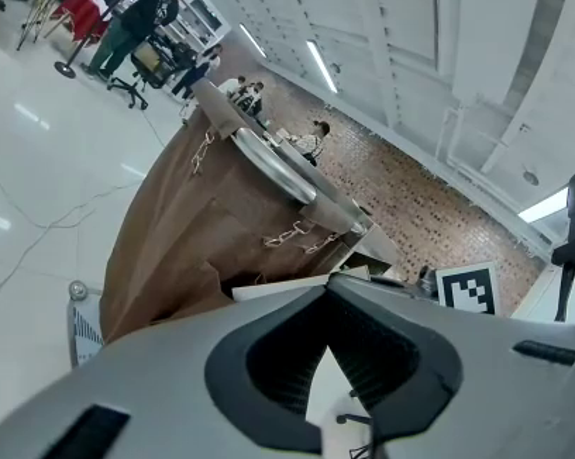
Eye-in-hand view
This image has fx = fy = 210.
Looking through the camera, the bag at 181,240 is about 0.288 metres away.
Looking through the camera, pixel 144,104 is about 2.350 metres away.
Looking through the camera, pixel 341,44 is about 2.350 metres away.
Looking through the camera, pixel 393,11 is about 1.256 metres away.
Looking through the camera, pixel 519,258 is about 2.210 metres away.
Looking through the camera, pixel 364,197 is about 3.330 metres away.
